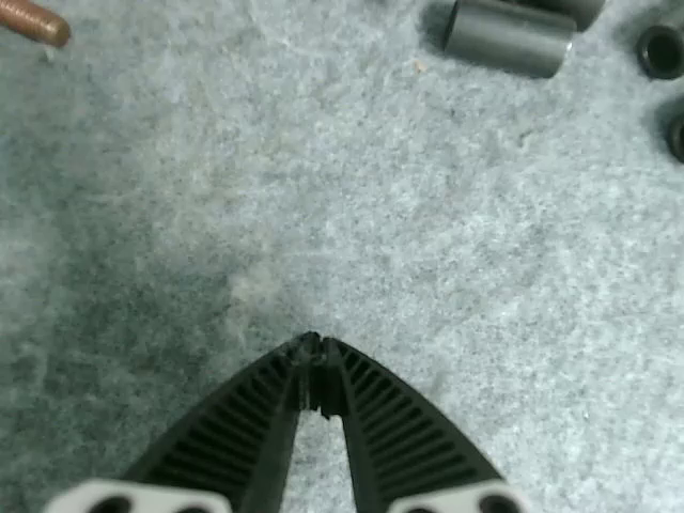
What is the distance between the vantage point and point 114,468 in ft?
0.426

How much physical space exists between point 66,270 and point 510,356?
13.0 centimetres

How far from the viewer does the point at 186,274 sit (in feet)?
0.458

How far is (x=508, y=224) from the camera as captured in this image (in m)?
0.147

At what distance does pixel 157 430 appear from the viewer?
0.434 ft

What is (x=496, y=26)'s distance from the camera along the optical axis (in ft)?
0.464

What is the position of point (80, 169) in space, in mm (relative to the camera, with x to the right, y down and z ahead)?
(-81, -26, 143)

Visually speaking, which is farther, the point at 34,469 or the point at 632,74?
the point at 632,74

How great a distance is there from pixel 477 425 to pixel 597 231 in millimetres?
69

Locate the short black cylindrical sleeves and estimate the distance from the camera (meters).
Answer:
(502, 36), 0.142 meters

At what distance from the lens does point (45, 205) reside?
0.140m

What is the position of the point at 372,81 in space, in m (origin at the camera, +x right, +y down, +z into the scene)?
(0.005, -0.055, 0.152)

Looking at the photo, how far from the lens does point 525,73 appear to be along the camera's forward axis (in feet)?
0.493

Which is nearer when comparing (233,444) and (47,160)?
(233,444)

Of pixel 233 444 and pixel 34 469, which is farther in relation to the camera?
pixel 34 469

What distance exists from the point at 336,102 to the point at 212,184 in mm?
46

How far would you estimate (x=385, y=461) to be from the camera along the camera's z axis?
8.6 centimetres

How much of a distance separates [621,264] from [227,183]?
12.2cm
